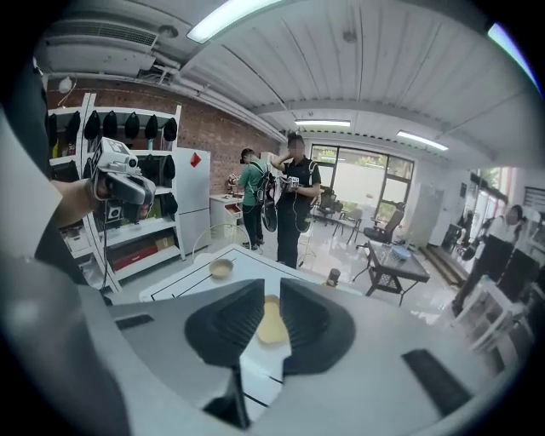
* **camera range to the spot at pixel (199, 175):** 160 cm.
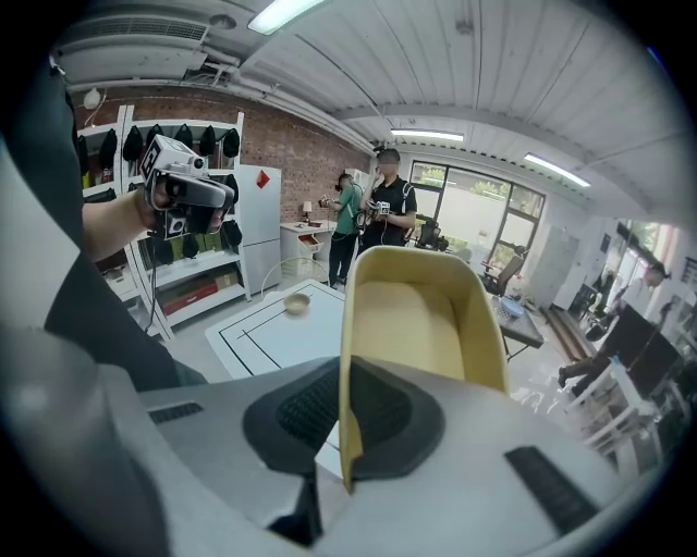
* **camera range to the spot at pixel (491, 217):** 308 cm.
